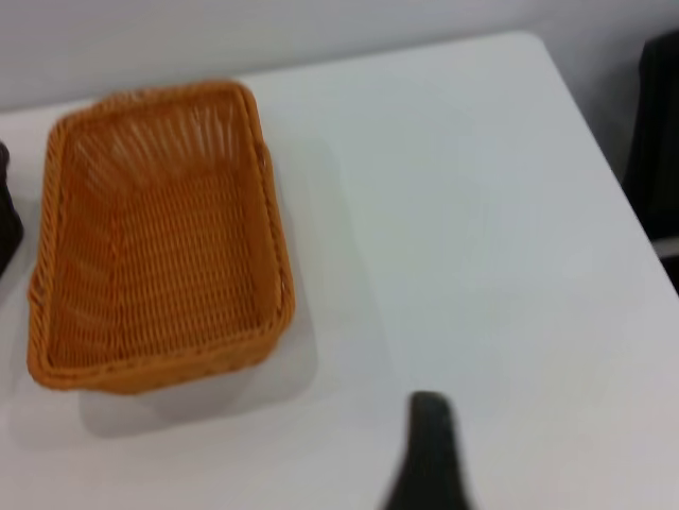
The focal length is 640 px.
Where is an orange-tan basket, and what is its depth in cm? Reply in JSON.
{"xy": [159, 234], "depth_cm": 60.8}
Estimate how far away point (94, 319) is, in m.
0.534
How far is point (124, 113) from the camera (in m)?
0.611
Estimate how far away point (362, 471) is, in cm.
47.3
